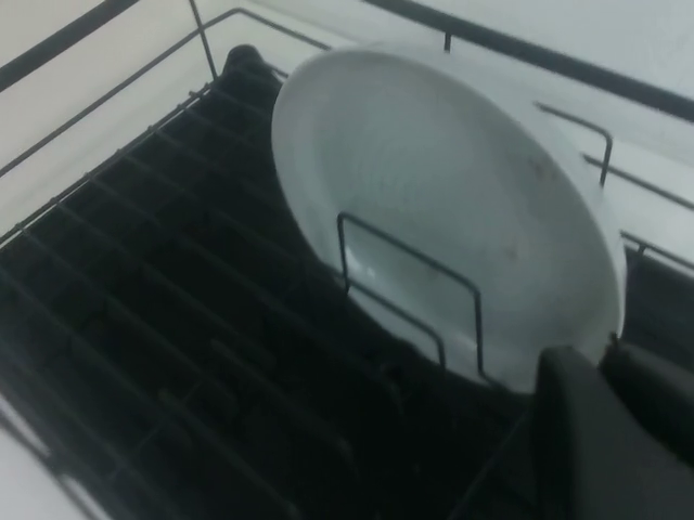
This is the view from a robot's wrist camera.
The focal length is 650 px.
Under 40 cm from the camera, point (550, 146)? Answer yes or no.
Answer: yes
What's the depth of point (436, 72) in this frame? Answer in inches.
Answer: 9.6 in
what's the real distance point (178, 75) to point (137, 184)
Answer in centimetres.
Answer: 11.6 cm
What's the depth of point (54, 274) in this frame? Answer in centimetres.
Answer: 46.0 cm
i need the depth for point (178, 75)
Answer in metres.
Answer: 0.561 m
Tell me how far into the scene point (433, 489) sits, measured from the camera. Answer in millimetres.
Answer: 335 mm
